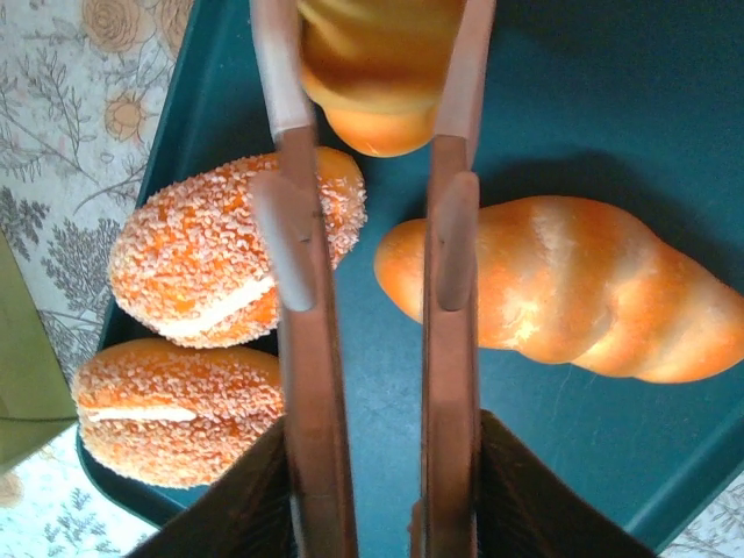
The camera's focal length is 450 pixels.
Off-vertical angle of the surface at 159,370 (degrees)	29
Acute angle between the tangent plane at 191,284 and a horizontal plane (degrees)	16
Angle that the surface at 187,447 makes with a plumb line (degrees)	76
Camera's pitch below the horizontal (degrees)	71
